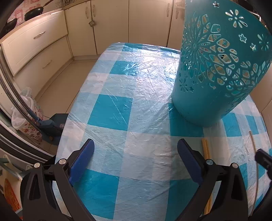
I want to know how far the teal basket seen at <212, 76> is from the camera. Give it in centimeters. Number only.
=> 7.4
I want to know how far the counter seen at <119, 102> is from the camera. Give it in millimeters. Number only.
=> 153
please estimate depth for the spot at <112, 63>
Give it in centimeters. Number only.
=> 21.7
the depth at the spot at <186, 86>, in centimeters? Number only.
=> 11.3
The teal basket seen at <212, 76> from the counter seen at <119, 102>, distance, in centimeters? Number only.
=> 12.6
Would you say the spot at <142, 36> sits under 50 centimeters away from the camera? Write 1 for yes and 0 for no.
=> 0
